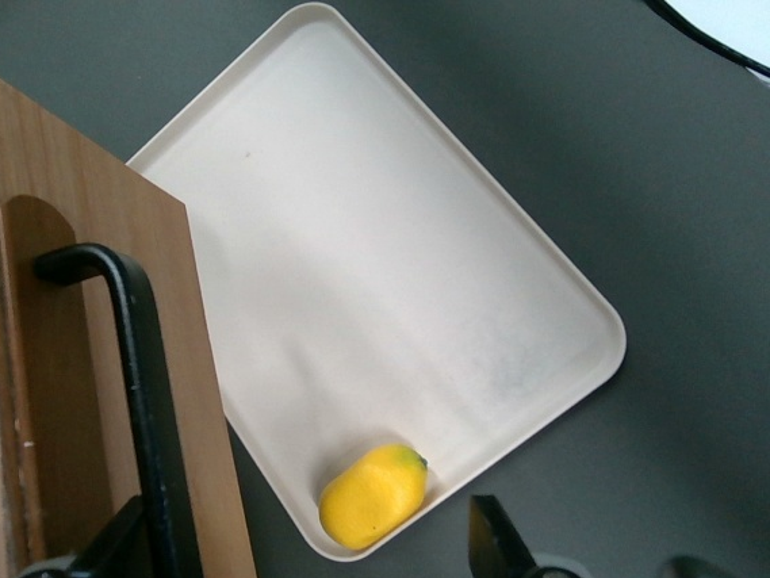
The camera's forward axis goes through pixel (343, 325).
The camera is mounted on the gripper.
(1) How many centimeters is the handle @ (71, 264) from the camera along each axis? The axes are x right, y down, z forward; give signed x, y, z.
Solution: (-8.1, -1.8, 15.4)
